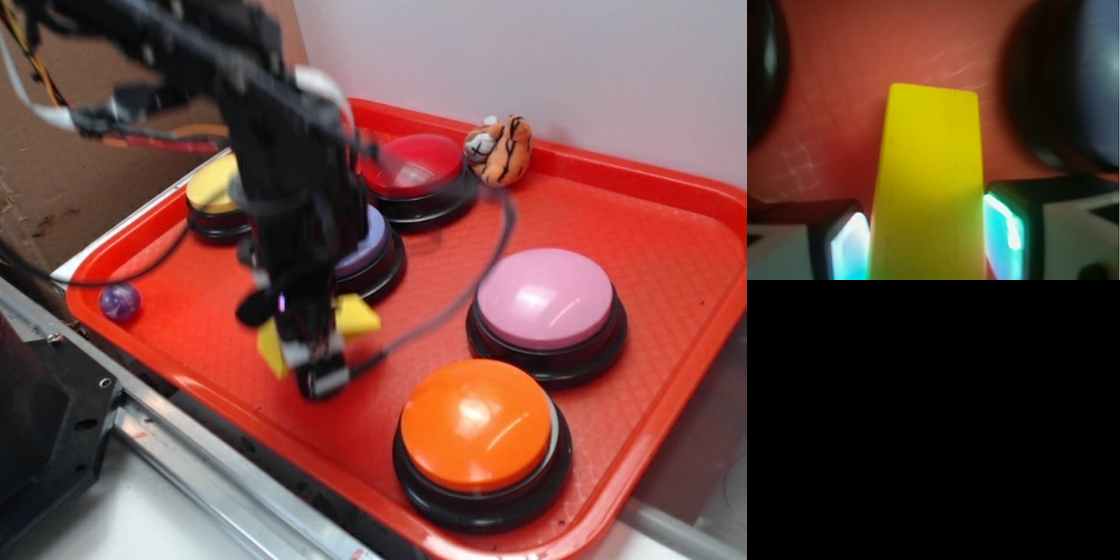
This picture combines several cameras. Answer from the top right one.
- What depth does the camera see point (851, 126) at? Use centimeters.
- 7.9 centimeters.
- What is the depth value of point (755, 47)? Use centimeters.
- 5.9 centimeters.
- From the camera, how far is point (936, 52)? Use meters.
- 0.079 meters.
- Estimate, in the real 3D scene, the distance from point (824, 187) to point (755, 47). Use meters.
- 0.058 meters.
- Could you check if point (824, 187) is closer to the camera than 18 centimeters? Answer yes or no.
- Yes.
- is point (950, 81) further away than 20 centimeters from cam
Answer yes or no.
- No.
